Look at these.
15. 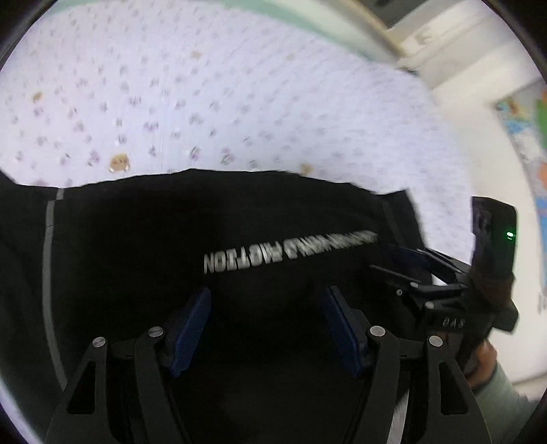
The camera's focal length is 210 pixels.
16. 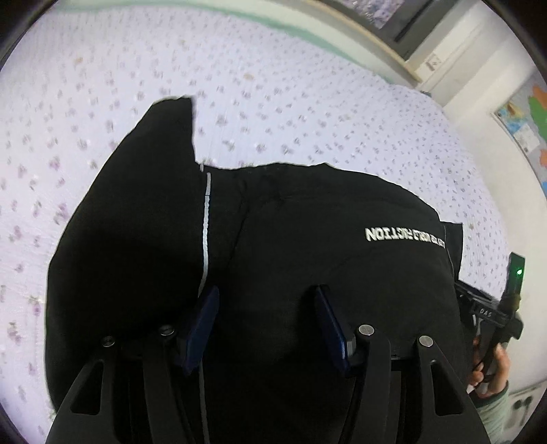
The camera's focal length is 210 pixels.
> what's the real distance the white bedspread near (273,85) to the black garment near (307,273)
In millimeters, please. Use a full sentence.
As the crow flies, the white bedspread near (273,85) to the black garment near (307,273) is 409 mm.
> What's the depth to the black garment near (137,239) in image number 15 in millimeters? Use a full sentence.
The black garment near (137,239) in image number 15 lies at roughly 112 mm from the camera.
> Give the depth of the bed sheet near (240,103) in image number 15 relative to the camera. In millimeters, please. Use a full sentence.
The camera is separated from the bed sheet near (240,103) in image number 15 by 256 mm.
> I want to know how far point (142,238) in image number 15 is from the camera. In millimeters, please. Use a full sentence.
As far as I can tell, point (142,238) in image number 15 is 114 mm from the camera.
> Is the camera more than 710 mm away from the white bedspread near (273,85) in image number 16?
Nope.
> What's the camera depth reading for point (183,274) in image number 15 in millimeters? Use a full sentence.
The camera sees point (183,274) in image number 15 at a depth of 114 mm.
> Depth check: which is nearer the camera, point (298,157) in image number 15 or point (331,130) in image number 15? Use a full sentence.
Weighing point (298,157) in image number 15 against point (331,130) in image number 15 for camera distance, the nearer is point (298,157) in image number 15.
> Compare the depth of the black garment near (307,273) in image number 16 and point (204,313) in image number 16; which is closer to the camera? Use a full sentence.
Looking at the black garment near (307,273) in image number 16 and point (204,313) in image number 16, what sits nearer the lens is point (204,313) in image number 16.
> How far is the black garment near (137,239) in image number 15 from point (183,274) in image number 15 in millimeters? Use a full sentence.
The actual distance between the black garment near (137,239) in image number 15 and point (183,274) in image number 15 is close to 37 mm.
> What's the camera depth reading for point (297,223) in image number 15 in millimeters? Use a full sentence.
Point (297,223) in image number 15 is at a depth of 156 mm.
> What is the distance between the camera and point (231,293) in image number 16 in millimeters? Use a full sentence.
Seen from the camera, point (231,293) in image number 16 lies at a depth of 119 mm.
